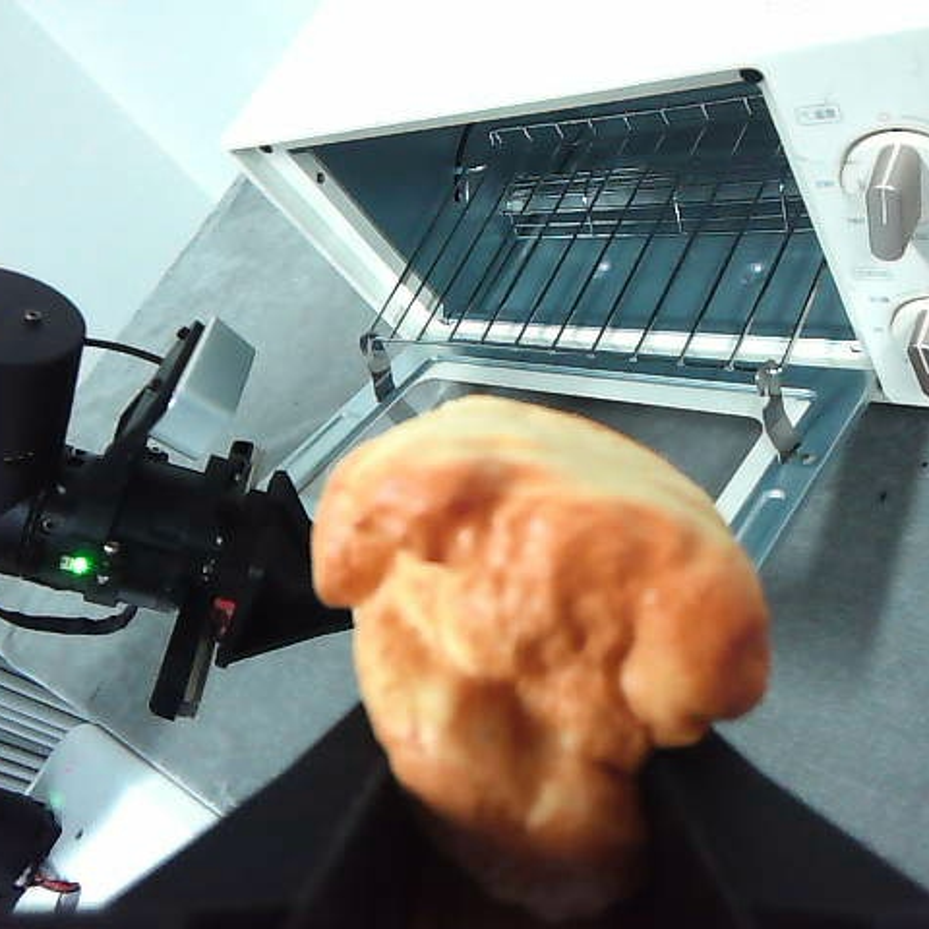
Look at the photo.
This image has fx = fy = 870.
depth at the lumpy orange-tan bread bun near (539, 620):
8 centimetres.
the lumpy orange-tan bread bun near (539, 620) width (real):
4 centimetres.
